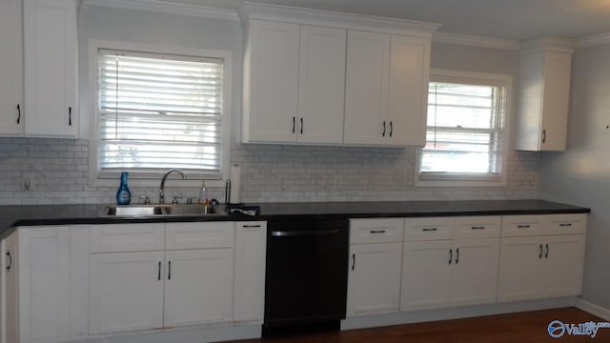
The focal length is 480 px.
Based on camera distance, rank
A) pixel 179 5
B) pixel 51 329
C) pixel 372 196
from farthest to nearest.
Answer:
pixel 372 196 > pixel 179 5 > pixel 51 329

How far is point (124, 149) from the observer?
12.4ft

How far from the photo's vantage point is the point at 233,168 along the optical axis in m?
3.80

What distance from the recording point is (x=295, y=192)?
4.16 meters

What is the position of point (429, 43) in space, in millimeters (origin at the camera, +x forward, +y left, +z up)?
(4066, -1045, 1077)

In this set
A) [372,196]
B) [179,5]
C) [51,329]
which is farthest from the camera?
[372,196]

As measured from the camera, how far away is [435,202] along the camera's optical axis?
448 centimetres

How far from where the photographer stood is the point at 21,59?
3.20m

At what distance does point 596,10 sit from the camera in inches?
140

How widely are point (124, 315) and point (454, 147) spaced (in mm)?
3228

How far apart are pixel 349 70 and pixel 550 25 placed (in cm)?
174

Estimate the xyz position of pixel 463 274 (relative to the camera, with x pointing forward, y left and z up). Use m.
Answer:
(4.02, -1.32, -0.86)

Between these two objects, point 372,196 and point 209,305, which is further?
point 372,196

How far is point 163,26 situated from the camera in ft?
12.3

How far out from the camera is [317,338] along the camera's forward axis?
11.8ft

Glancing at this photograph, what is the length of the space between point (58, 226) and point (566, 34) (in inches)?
172

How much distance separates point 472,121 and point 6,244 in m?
3.94

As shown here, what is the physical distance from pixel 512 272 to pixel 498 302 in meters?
0.28

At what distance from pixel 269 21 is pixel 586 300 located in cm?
373

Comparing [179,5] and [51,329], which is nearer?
[51,329]

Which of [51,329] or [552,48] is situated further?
[552,48]

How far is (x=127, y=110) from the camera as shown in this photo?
12.3 ft

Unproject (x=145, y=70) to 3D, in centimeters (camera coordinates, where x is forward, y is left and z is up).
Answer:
(377, 124, 78)
